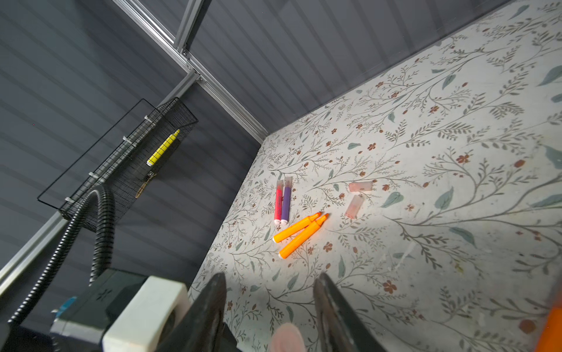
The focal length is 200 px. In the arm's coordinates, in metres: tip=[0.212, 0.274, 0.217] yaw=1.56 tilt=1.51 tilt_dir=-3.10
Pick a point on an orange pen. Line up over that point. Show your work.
Orange pen: pixel (313, 228)
Going straight down, the gripper lands: below the image
Error right in the image ≈ -0.064 m
Error up in the image ≈ 0.202 m
Image right, in the arm's axes = (cos(yaw), sin(yaw)) = (cos(1.56), sin(1.56)) = (0.011, 1.000)
Image up, in the arm's axes = (-sin(yaw), cos(yaw)) = (-1.000, 0.011)
Move = error right × image right + error up × image up = -0.064 × (0.011, 1.000) + 0.202 × (-1.000, 0.011) = (-0.203, -0.062) m
Goal = tip + move = (0.212, 0.274) + (-0.203, -0.062) = (0.009, 0.212) m
Distance to move = √((-0.203)² + (-0.062)²) = 0.212 m
Lined up to begin with (within 0.02 m)? 0.212 ≥ 0.02, so no
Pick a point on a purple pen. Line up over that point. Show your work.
Purple pen: pixel (287, 179)
Going straight down, the gripper lands: below the image
Error right in the image ≈ -0.100 m
Error up in the image ≈ 0.385 m
Image right, in the arm's axes = (cos(yaw), sin(yaw)) = (cos(1.56), sin(1.56)) = (0.011, 1.000)
Image up, in the arm's axes = (-sin(yaw), cos(yaw)) = (-1.000, 0.011)
Move = error right × image right + error up × image up = -0.100 × (0.011, 1.000) + 0.385 × (-1.000, 0.011) = (-0.386, -0.096) m
Goal = tip + move = (0.212, 0.274) + (-0.386, -0.096) = (-0.174, 0.178) m
Distance to move = √((-0.386)² + (-0.096)²) = 0.398 m
Lined up to begin with (within 0.02 m)? 0.398 ≥ 0.02, so no
